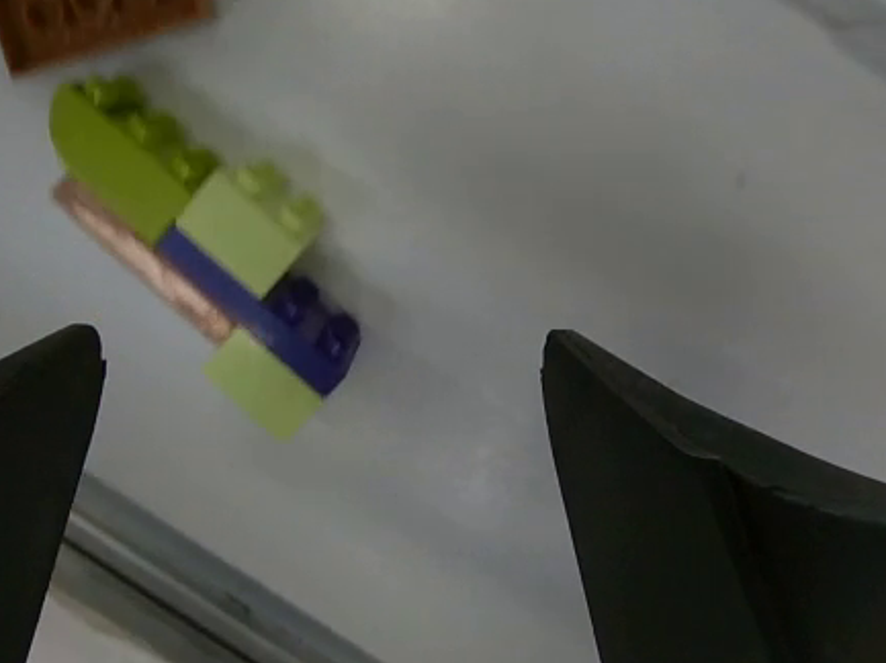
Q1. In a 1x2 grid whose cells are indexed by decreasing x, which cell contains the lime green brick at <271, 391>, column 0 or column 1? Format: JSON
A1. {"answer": "column 1"}

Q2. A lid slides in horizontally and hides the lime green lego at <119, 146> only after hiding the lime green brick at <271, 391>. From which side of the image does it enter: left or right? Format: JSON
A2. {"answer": "right"}

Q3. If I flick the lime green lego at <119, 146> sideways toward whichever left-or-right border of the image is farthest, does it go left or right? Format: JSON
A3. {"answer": "right"}

